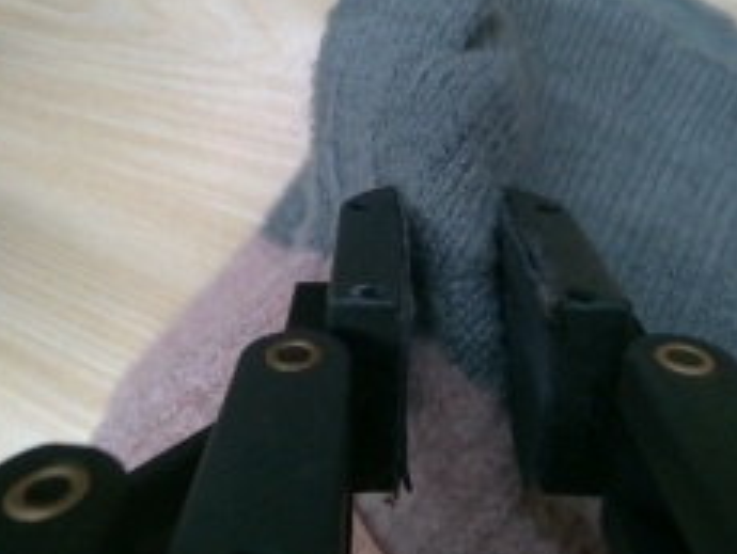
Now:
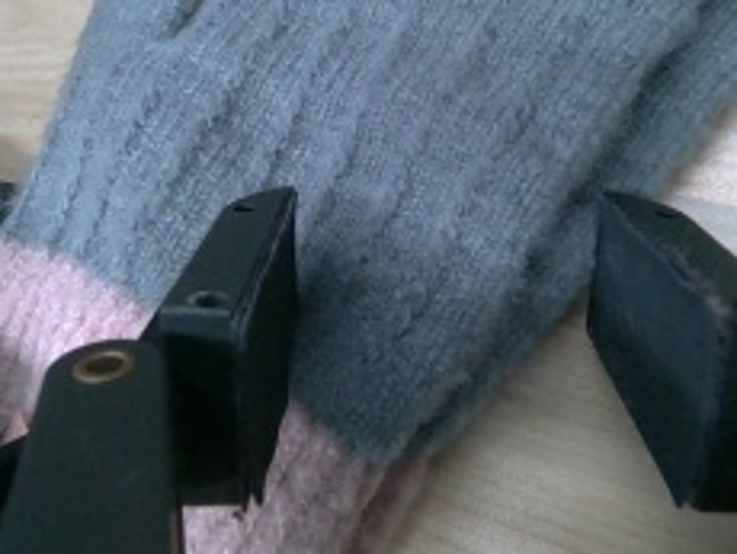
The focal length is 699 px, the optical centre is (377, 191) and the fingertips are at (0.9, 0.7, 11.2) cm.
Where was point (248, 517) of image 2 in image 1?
[400, 503]
